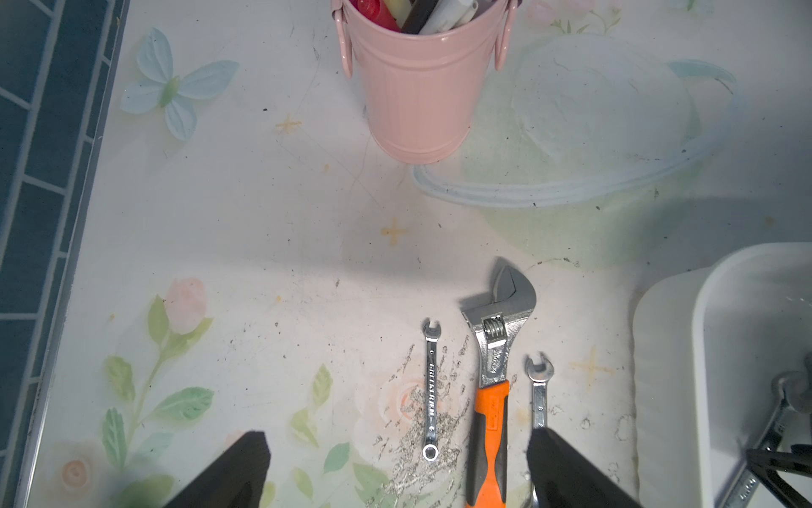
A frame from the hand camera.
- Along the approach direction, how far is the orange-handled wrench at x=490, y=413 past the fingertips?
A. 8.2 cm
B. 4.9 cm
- A. 8.2 cm
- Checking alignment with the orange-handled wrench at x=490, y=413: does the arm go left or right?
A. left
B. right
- B. right
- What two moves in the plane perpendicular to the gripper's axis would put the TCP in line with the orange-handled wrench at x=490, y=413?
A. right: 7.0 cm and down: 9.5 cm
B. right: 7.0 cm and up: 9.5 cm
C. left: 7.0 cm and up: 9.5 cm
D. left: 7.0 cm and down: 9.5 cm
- A. right: 7.0 cm and down: 9.5 cm
